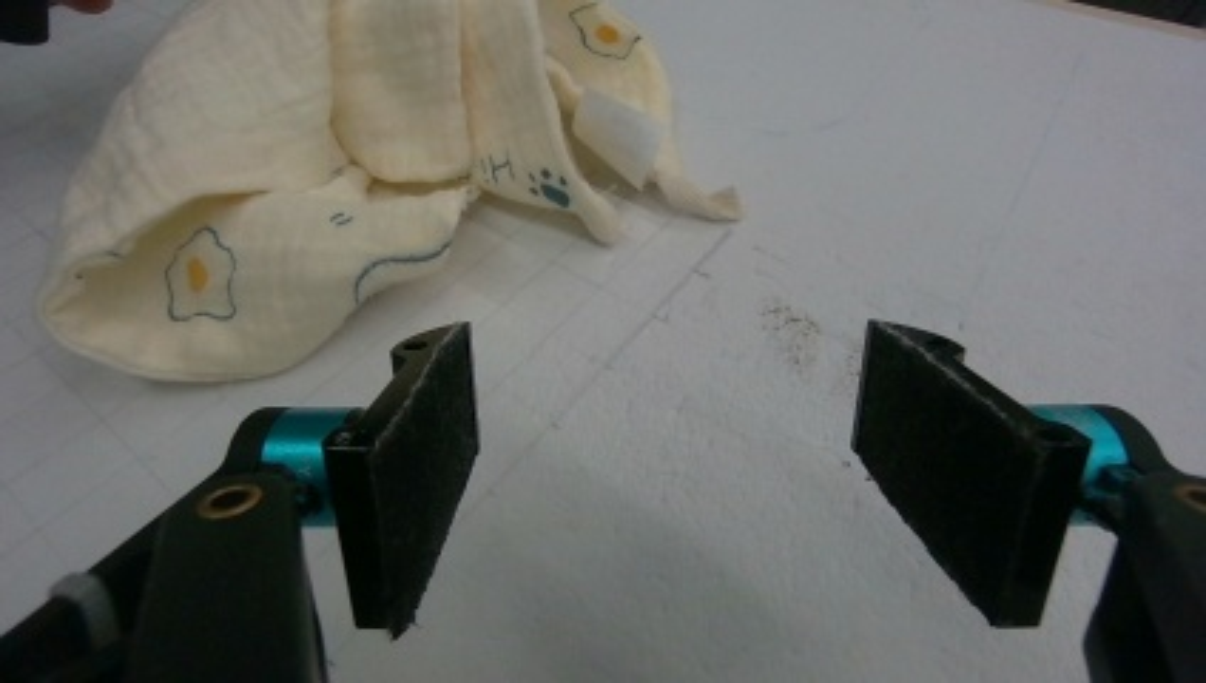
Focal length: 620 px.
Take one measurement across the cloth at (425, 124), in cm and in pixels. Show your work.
Physical span ~ 20.7 cm
Edge pixels: (62, 246), (652, 48)
Apparent span = sqrt((652 - 62)**2 + (246 - 48)**2) = 622 px
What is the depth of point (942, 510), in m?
0.080
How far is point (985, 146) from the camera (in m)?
0.241
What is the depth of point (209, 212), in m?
0.163
